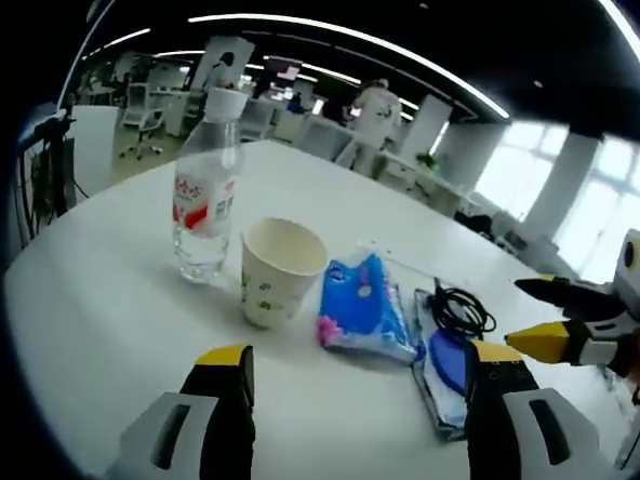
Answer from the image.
is the surface at column 407, row 243 closer than 0.9 m to the camera

Yes

What is the distance between the camera and the surface at column 460, row 175? Answer in m.

Approximately 4.062 m

From the camera, how far is the surface at column 220, row 306? Answer in m.

Approximately 0.195 m

Camera-to-surface at column 397, row 341 range? Answer in m.

Approximately 0.181 m

how far away is the surface at column 438, row 180 from the camera in this shot
Answer in m.

Approximately 2.766 m

What is the depth value of the surface at column 442, row 145? Answer in m.

Approximately 5.057 m

distance from camera to the surface at column 471, row 269? Answer in m.

Approximately 0.492 m

If I drew a straight line from the surface at column 471, row 269 to the surface at column 442, row 145, how long would it be? Answer in m.

Approximately 5.944 m

